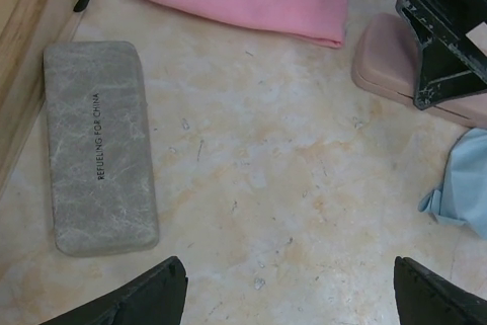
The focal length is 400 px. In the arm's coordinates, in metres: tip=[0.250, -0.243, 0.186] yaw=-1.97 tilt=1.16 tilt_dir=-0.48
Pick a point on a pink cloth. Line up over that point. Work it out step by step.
Pink cloth: pixel (299, 4)
Spot straight below the gripper: (252, 301)
Offset right in the picture ≈ 0.032 m
Offset up in the picture ≈ 0.262 m
Picture right, in the arm's axes = (cos(yaw), sin(yaw)) = (cos(-1.97), sin(-1.97)) = (-0.389, -0.921)
Picture up, in the arm's axes = (-sin(yaw), cos(yaw)) = (0.921, -0.389)
Move = offset right × picture right + offset up × picture up = 0.032 × (-0.389, -0.921) + 0.262 × (0.921, -0.389) = (0.229, -0.131) m
Target = tip + move = (0.250, -0.243) + (0.229, -0.131) = (0.479, -0.374) m
Distance to move = √(0.229² + (-0.131)²) = 0.264 m
Already lined up (within 0.02 m)? 0.264 ≥ 0.02, so no
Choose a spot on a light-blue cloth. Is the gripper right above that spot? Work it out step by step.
Light-blue cloth: pixel (479, 158)
Spot straight below the gripper: (252, 301)
Offset right in the picture ≈ 0.210 m
Offset up in the picture ≈ 0.135 m
Picture right, in the arm's axes = (cos(yaw), sin(yaw)) = (cos(-1.97), sin(-1.97)) = (-0.389, -0.921)
Picture up, in the arm's axes = (-sin(yaw), cos(yaw)) = (0.921, -0.389)
Move = offset right × picture right + offset up × picture up = 0.210 × (-0.389, -0.921) + 0.135 × (0.921, -0.389) = (0.043, -0.246) m
Target = tip + move = (0.250, -0.243) + (0.043, -0.246) = (0.293, -0.489) m
Distance to move = √(0.043² + (-0.246)²) = 0.250 m
Lined up (within 0.02 m)? 0.250 ≥ 0.02, so no
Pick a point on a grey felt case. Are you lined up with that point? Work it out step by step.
Grey felt case: pixel (96, 110)
Spot straight below the gripper: (252, 301)
Offset right in the picture ≈ -0.121 m
Offset up in the picture ≈ 0.130 m
Picture right, in the arm's axes = (cos(yaw), sin(yaw)) = (cos(-1.97), sin(-1.97)) = (-0.389, -0.921)
Picture up, in the arm's axes = (-sin(yaw), cos(yaw)) = (0.921, -0.389)
Move = offset right × picture right + offset up × picture up = -0.121 × (-0.389, -0.921) + 0.130 × (0.921, -0.389) = (0.167, 0.061) m
Target = tip + move = (0.250, -0.243) + (0.167, 0.061) = (0.417, -0.182) m
Distance to move = √(0.167² + 0.061²) = 0.178 m
Lined up (within 0.02 m)? 0.178 ≥ 0.02, so no
